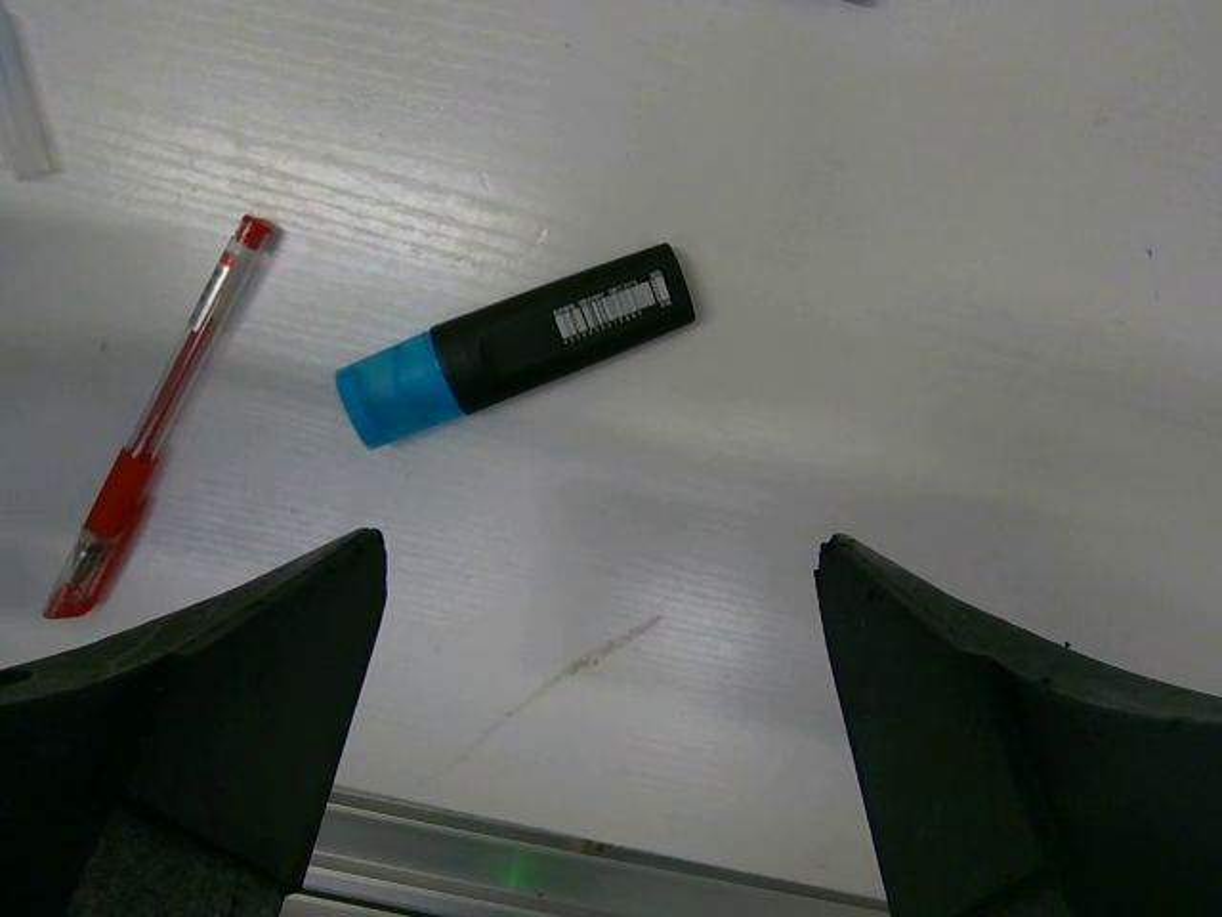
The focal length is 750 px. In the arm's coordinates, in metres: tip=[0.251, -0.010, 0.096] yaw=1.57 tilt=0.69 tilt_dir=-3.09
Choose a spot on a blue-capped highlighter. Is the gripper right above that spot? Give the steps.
Blue-capped highlighter: pixel (482, 358)
Going straight down, the gripper lands at: (623, 466)
Gap right in the image ≈ -0.039 m
Gap up in the image ≈ 0.034 m
Image right, in the arm's axes = (cos(yaw), sin(yaw)) = (cos(1.57), sin(1.57)) = (0.001, 1.000)
Image up, in the arm's axes = (-sin(yaw), cos(yaw)) = (-1.000, 0.001)
Move = gap right * image right + gap up * image up = -0.039 * (0.001, 1.000) + 0.034 * (-1.000, 0.001) = (-0.034, -0.039) m
New position = tip + move = (0.251, -0.010) + (-0.034, -0.039) = (0.217, -0.049) m
Length of the move = sqrt((-0.034)^2 + (-0.039)^2) = 0.052 m
Lined up (within 0.02 m)? 0.052 >= 0.02, so no
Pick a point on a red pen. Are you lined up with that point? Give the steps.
Red pen: pixel (107, 530)
Going straight down, the gripper lands at: (623, 466)
Gap right in the image ≈ -0.165 m
Gap up in the image ≈ -0.021 m
Image right, in the arm's axes = (cos(yaw), sin(yaw)) = (cos(1.57), sin(1.57)) = (0.001, 1.000)
Image up, in the arm's axes = (-sin(yaw), cos(yaw)) = (-1.000, 0.001)
Move = gap right * image right + gap up * image up = -0.165 * (0.001, 1.000) + (-0.021) * (-1.000, 0.001) = (0.021, -0.165) m
New position = tip + move = (0.251, -0.010) + (0.021, -0.165) = (0.272, -0.175) m
Length of the move = sqrt(0.021^2 + (-0.165)^2) = 0.166 m
Lined up (within 0.02 m)? 0.166 >= 0.02, so no
